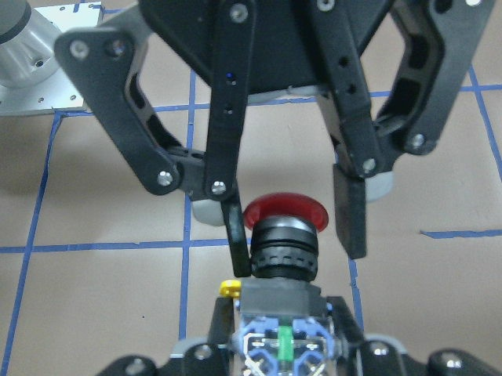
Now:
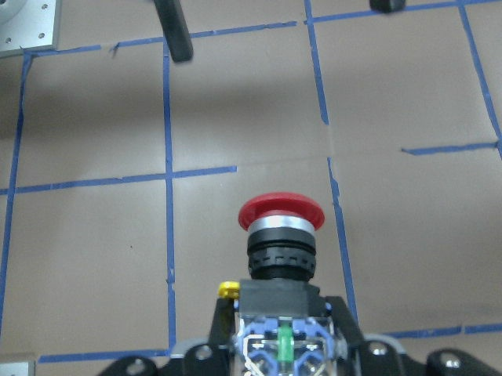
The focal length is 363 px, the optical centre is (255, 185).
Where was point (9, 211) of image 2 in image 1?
[23, 269]
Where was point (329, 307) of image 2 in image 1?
on the gripper
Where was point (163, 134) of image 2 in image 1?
[183, 202]
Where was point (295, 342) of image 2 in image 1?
moved
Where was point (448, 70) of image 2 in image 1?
[465, 154]
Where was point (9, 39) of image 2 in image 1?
[42, 99]
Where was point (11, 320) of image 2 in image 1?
out of view
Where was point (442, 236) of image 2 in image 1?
[462, 325]
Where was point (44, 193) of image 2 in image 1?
[60, 253]
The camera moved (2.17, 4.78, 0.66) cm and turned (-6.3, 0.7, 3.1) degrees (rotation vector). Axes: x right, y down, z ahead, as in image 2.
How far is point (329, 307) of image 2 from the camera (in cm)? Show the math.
Same point in image 1: it moves with the camera, so can't triangulate
Depth by eye ≈ 14.7 cm
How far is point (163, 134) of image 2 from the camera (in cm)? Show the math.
Same point in image 1: (183, 202)
Lens distortion: small
With the camera's turn undone = (183, 202) rotated by (6.3, -0.7, -3.1) degrees = (178, 166)
Shift in y = 166 - 134 = 32 px
Pixels from centre = 166 - 185 = -19 px
Depth = (focal length · move down - pixels from centre · move ahead) / shift = (363 · 4.78 - (-19) · 0.66) / 32 = (1735.14 - (-12.54)) / 32 = 1747.68 / 32 = 54.6 cm
